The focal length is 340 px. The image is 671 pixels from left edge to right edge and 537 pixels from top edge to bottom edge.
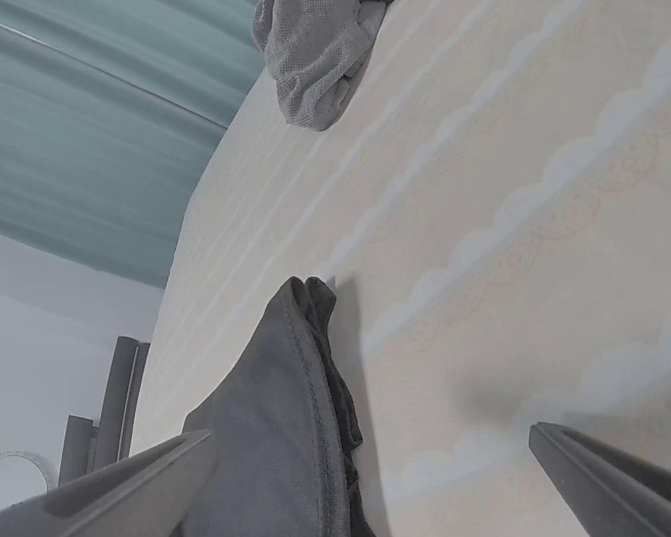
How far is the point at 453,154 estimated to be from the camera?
0.17m

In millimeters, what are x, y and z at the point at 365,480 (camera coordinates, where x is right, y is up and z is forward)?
(13, -105, 154)

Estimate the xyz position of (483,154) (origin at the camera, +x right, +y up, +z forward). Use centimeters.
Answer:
(7.2, 5.7, 15.6)

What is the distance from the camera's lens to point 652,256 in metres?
0.08

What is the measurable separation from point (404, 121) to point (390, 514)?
0.23m

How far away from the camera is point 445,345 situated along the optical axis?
14.2cm

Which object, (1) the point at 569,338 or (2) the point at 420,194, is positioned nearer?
(1) the point at 569,338

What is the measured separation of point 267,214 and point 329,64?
0.19 metres

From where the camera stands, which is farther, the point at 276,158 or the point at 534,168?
the point at 276,158

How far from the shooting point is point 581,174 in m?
0.11

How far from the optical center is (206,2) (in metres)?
1.15

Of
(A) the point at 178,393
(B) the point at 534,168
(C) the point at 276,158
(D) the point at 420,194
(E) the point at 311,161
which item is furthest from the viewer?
(A) the point at 178,393

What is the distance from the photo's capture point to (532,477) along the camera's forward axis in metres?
0.09

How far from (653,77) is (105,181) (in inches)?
89.76

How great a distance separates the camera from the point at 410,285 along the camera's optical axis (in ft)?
0.57

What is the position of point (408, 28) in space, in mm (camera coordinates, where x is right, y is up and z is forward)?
(64, 220, 271)

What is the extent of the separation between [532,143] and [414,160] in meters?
0.08

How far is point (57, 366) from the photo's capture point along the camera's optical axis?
2.02 m

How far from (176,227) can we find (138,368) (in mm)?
1070

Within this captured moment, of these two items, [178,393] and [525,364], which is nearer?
[525,364]

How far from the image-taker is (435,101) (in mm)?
202

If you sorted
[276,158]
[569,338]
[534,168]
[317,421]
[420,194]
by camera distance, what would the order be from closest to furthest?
[569,338], [534,168], [317,421], [420,194], [276,158]

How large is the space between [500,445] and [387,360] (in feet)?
0.24
